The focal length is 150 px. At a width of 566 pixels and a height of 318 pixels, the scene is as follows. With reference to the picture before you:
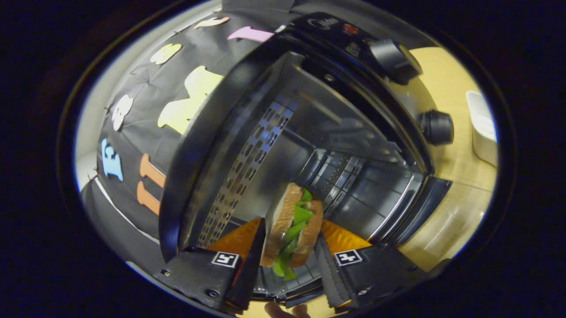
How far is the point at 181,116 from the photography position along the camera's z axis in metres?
0.437

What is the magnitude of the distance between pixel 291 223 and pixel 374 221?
0.306 feet

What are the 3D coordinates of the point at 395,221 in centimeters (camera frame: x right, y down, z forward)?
(11.0, 6.7, 9.5)

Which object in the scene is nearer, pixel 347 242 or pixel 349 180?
pixel 347 242

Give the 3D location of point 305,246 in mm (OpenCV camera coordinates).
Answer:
(16, 73, 89)

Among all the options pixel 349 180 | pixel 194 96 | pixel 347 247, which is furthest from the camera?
pixel 194 96

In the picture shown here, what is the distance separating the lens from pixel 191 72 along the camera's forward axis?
40.3 centimetres

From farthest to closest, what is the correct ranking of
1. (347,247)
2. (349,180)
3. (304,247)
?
1. (349,180)
2. (304,247)
3. (347,247)

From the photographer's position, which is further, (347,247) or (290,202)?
(290,202)

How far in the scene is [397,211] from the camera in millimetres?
98

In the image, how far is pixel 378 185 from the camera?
0.133 m

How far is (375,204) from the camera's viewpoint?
125mm

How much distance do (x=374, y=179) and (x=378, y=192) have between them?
0.068 feet

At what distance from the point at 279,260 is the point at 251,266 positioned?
46 millimetres

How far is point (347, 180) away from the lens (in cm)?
18.2

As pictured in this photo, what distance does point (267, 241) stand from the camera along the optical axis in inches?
3.55

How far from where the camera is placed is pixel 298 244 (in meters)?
0.090

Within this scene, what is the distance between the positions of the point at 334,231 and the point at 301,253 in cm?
3.2

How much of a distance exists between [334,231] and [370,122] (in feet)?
0.315

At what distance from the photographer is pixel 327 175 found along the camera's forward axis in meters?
0.226

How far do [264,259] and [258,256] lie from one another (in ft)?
0.104

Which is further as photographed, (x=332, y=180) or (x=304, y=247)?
(x=332, y=180)

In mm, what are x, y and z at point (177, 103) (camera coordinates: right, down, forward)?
(-452, -283, 424)
